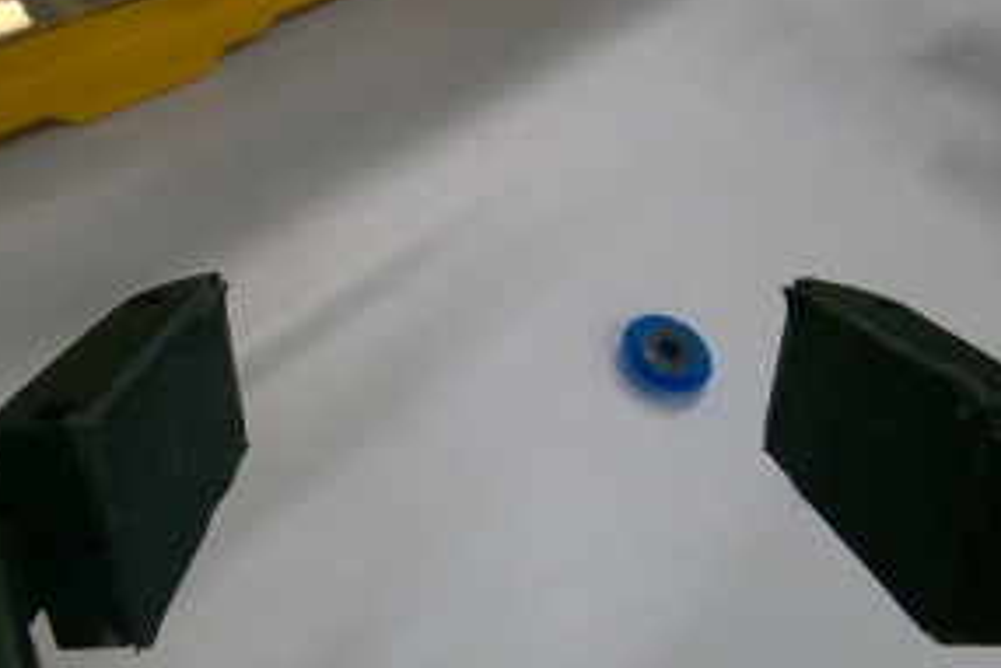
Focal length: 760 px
**Question:** What depth would a depth sensor at the camera report for the blue disc at column 666, row 351?
(A) 34.1cm (B) 71.7cm (C) 49.5cm (D) 23.5cm
**Answer:** D

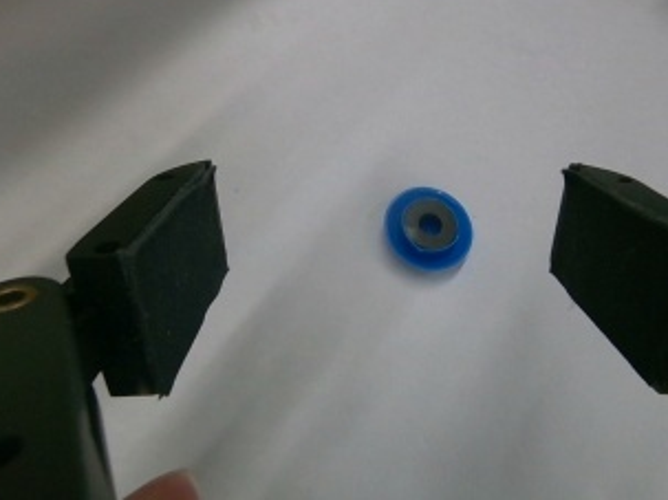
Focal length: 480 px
**Question:** What depth would a depth sensor at the camera report for the blue disc at column 428, row 225?
(A) 6.4cm (B) 10.0cm (C) 4.1cm (D) 15.8cm
**Answer:** D

